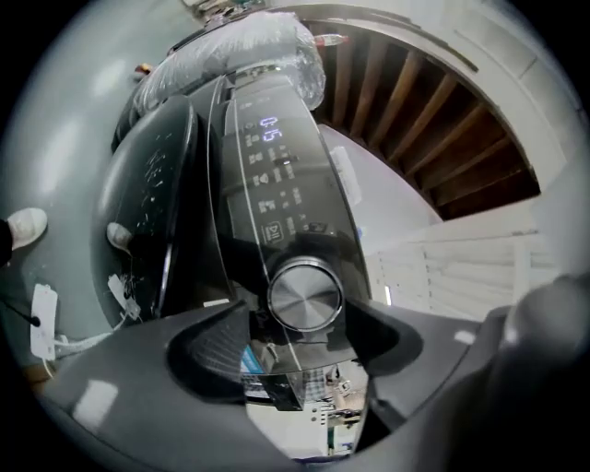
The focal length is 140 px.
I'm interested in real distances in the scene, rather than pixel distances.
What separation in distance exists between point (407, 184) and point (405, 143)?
0.549 metres

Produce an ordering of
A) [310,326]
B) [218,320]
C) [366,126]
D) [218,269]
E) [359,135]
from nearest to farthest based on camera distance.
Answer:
[218,320] → [310,326] → [218,269] → [366,126] → [359,135]

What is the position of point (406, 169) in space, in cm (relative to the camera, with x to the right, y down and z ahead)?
(132.8, -80.3, 134.4)

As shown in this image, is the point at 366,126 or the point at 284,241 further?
the point at 366,126

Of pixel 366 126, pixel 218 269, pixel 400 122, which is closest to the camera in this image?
pixel 218 269

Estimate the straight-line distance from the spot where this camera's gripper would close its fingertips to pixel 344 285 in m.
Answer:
0.039

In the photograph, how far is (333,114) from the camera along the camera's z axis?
1353 mm

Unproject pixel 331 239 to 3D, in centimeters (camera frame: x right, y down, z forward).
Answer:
(3.2, 0.4, 12.6)

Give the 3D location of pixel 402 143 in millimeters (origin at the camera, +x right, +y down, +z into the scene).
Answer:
(1087, -946, 1073)

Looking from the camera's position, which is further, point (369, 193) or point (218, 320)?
point (369, 193)

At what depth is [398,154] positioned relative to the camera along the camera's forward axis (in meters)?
1.273

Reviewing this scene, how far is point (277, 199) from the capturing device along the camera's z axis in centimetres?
13.0

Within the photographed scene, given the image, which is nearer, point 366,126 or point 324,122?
point 366,126

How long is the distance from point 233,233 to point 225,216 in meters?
0.021

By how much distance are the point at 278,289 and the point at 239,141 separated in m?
0.166

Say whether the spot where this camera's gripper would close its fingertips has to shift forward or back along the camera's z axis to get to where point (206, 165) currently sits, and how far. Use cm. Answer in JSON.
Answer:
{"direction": "forward", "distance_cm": 2.8}

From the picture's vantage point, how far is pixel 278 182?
0.131 meters

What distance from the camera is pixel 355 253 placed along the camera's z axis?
0.412 ft

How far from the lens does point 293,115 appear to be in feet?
0.462

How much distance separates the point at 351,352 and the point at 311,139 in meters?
0.238

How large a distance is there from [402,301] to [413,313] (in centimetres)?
389.6

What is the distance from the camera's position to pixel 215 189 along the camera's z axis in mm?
135

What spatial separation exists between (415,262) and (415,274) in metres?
0.255

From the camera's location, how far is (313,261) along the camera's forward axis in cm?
11.5

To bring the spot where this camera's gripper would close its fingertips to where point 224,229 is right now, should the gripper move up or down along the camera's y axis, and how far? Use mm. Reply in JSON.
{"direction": "up", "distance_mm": 59}

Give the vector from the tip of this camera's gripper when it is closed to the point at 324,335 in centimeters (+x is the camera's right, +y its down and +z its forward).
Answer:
(1.9, 4.7, 1.0)

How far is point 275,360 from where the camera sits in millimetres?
120
